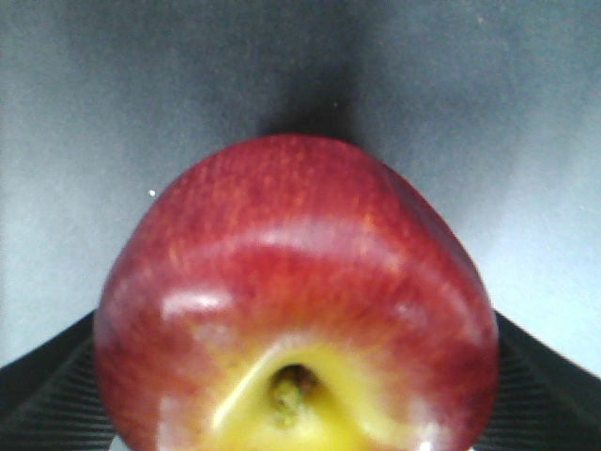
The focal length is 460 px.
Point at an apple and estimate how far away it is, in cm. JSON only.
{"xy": [293, 305], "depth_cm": 7.5}
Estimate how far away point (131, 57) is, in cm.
13.5
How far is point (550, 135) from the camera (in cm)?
14.1
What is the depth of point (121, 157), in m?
0.144
